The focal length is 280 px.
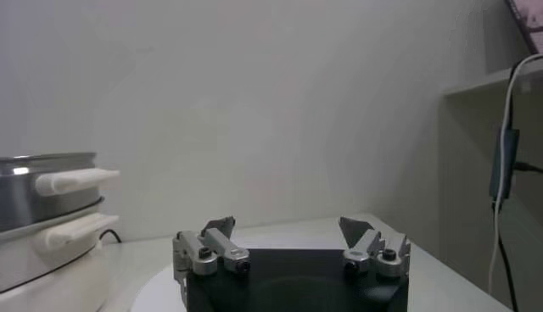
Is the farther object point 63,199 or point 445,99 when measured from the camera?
point 445,99

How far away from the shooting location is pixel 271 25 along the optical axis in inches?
25.58

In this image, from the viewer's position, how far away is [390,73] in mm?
660

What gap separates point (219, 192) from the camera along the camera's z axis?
67.7cm

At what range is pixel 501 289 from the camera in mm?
667

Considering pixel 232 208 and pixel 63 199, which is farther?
pixel 232 208

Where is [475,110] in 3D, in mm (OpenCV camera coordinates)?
(482, -117, 670)

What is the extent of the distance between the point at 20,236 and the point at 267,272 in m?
0.294

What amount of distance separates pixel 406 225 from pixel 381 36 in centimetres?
45.8

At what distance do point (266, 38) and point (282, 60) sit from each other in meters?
0.063

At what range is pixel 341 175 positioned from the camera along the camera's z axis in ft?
2.218

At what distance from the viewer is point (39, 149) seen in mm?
680

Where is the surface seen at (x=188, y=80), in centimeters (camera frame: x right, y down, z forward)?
(-20.2, -18.6, 66.1)

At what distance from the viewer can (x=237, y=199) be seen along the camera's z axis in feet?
2.223

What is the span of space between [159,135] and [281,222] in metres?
0.360

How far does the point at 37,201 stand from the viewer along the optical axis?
0.983ft

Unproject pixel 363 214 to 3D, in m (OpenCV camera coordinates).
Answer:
(0.213, 0.131, 0.674)

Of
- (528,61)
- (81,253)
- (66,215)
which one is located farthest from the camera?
(528,61)

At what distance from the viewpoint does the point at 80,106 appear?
0.673 m

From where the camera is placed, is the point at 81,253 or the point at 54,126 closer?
the point at 81,253

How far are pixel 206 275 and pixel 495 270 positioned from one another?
2.619 feet

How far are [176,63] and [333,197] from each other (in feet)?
1.606

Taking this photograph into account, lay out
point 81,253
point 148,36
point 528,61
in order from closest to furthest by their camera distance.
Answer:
point 81,253
point 528,61
point 148,36
